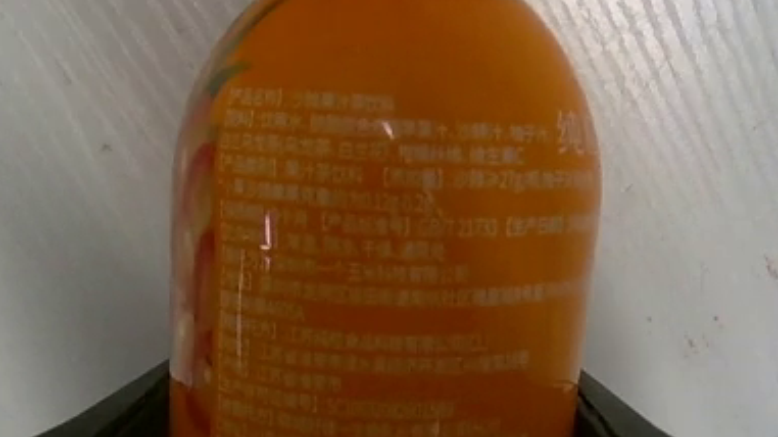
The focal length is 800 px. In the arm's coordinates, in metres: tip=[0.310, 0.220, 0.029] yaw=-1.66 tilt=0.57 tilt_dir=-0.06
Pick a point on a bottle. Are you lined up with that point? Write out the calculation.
Bottle: at (391, 170)
Spot straight below the gripper: (373, 374)
Gap right in the image ≈ 0.005 m
Gap up in the image ≈ 0.047 m
Image right, in the arm's axes = (cos(yaw), sin(yaw)) = (cos(-1.66), sin(-1.66)) = (-0.089, -0.996)
Image up, in the arm's axes = (-sin(yaw), cos(yaw)) = (0.996, -0.089)
Move = gap right × image right + gap up × image up = 0.005 × (-0.089, -0.996) + 0.047 × (0.996, -0.089) = (0.046, -0.009) m
Target = tip + move = (0.310, 0.220) + (0.046, -0.009) = (0.356, 0.211) m
Length of the move = √(0.046² + (-0.009)²) = 0.047 m
Lined up (within 0.02 m)? 0.047 ≥ 0.02, so no
